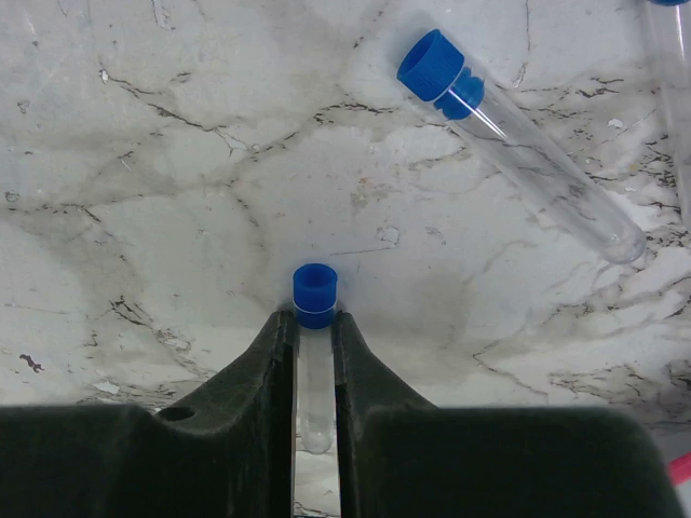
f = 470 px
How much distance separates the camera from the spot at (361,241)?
Approximately 13.4 cm
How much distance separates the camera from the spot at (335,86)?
Approximately 10.9 cm
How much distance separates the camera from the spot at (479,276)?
Approximately 14.3 cm
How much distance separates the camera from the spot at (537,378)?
Approximately 17.1 cm
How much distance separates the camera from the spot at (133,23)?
Approximately 10.0 cm
